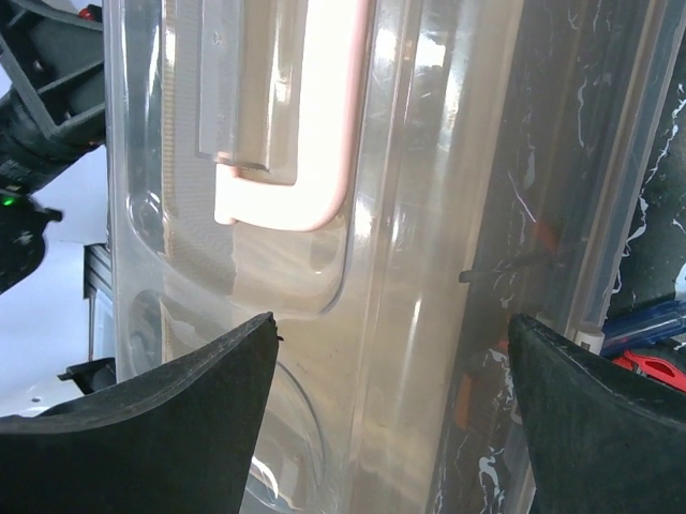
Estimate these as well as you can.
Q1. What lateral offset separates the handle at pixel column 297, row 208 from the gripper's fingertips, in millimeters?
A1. Left: 24 millimeters.

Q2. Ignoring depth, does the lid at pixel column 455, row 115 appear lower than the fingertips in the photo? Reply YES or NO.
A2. NO.

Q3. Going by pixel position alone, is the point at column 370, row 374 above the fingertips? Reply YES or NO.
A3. NO.

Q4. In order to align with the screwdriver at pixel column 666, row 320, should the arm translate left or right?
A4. Right.

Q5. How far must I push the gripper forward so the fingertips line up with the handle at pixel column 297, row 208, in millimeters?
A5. 27 millimeters.

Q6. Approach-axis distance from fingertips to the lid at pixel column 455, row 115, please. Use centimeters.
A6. 2.2 centimeters.

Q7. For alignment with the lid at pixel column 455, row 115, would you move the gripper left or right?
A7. Right.

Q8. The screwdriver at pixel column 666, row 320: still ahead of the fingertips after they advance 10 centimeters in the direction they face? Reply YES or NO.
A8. NO.

